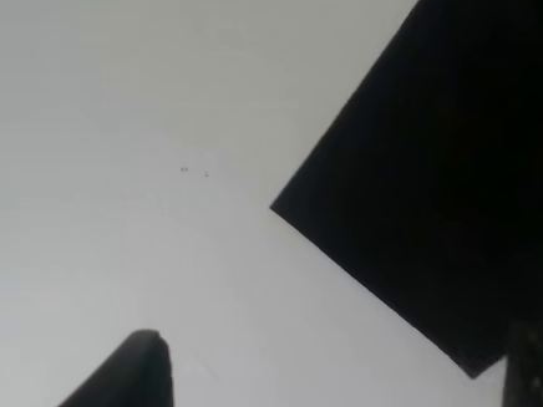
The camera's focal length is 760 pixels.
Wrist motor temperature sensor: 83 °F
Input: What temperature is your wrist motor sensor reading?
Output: 83 °F
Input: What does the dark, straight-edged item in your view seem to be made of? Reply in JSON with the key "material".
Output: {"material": "fabric"}
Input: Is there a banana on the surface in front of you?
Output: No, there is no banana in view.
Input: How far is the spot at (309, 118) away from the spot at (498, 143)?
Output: 6.5 centimetres
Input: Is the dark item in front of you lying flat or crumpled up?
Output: It is lying flat.
